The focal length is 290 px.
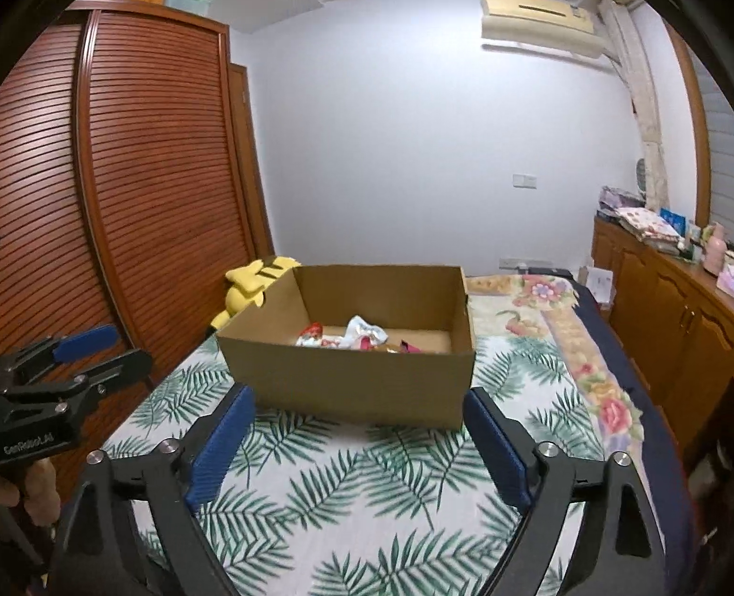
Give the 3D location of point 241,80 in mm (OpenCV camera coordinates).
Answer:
(-940, -1684, 1620)

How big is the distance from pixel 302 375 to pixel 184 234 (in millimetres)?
858

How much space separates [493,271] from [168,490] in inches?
88.16

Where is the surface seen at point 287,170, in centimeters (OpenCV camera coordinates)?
(-61.0, -99.4, 204.3)

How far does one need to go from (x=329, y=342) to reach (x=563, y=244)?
6.743 ft

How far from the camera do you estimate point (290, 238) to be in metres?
2.309

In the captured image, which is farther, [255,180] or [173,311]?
[255,180]

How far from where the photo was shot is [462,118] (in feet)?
5.244

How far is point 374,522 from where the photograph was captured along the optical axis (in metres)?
0.220

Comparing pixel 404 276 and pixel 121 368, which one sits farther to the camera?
pixel 404 276

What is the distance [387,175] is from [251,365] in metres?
1.854

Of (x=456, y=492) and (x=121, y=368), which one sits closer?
(x=121, y=368)

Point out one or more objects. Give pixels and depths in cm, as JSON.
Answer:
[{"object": "open cardboard box", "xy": [352, 386], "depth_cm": 30.9}]

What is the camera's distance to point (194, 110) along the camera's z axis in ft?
2.650

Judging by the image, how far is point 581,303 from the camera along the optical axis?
40.29 inches

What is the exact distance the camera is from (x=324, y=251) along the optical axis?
2.295m

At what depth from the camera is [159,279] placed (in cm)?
77.2

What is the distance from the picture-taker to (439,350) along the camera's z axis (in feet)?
1.516
